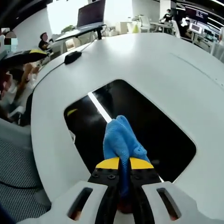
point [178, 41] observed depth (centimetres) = 49.5
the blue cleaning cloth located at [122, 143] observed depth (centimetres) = 11.5
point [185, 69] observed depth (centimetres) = 24.4
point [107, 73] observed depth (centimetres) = 26.2
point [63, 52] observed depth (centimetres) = 162.0
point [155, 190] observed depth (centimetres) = 4.5
